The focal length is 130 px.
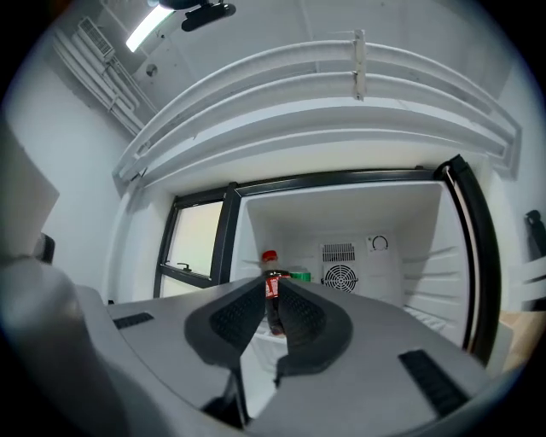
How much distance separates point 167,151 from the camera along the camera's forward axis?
3.235 ft

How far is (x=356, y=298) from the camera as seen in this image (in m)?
0.064

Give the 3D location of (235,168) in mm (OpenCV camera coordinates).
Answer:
(-314, -384, 994)

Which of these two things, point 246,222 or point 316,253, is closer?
point 246,222

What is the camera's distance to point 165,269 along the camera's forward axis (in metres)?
1.057

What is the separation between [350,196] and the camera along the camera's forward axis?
193mm

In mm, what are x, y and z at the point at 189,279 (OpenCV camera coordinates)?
(-708, 543, 912)

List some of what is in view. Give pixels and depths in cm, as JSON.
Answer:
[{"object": "bottle", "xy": [270, 266], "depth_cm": 25.7}]

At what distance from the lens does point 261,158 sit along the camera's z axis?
879 millimetres

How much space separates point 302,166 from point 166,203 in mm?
1586

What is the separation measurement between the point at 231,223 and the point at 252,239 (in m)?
0.050

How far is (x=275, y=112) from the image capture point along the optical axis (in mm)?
763

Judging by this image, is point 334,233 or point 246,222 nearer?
point 246,222

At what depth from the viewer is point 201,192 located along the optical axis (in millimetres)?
1318

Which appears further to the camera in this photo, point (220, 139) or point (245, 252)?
point (220, 139)

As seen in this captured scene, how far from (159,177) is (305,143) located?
182.4cm

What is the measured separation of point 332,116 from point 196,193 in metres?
1.509

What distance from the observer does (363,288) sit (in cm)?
26.7
